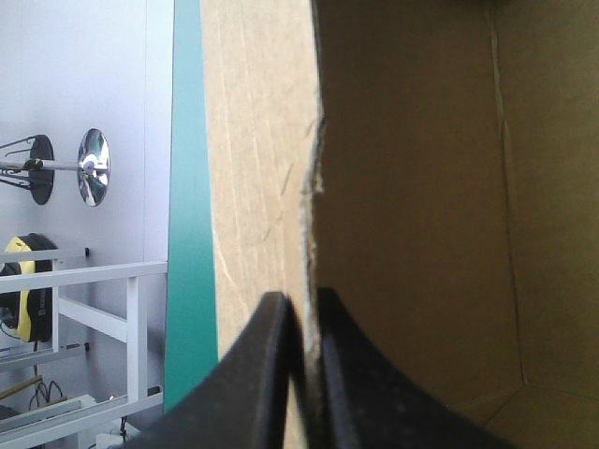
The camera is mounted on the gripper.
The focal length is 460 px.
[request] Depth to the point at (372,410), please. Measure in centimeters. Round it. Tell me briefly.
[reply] I'd estimate 7 centimetres.
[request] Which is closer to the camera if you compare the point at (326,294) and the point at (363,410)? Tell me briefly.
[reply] Looks like the point at (363,410).
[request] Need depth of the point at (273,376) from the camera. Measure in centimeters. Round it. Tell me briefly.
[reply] It's roughly 8 centimetres from the lens.
